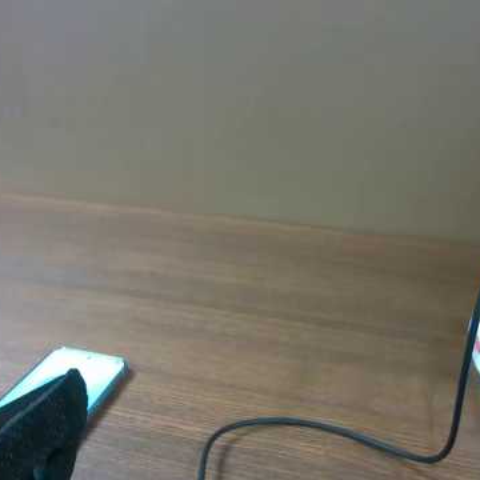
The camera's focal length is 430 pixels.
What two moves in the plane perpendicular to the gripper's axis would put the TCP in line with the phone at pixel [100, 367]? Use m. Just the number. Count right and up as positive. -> [-0.158, -0.167]
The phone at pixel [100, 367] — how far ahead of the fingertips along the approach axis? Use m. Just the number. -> 0.199
